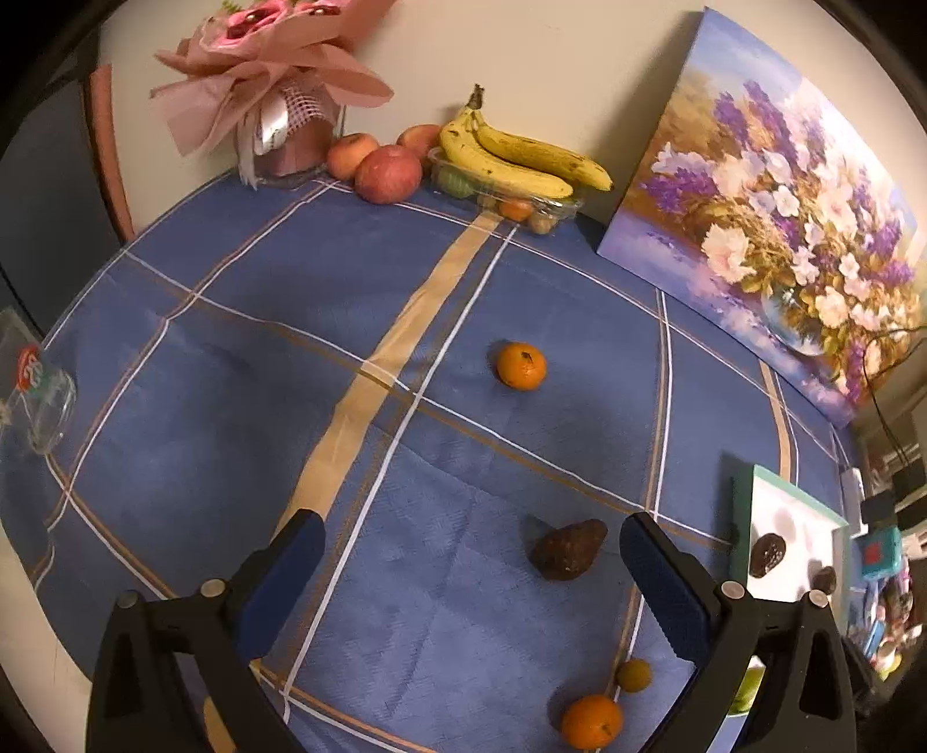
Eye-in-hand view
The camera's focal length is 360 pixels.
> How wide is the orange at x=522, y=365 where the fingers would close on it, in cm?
about 3.8 cm
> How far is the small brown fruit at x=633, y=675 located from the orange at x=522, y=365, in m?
about 0.228 m
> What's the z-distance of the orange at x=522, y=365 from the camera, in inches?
about 9.7 in
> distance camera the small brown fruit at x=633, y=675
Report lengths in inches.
about 6.3 in
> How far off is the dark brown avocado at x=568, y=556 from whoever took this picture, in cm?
about 18.5 cm
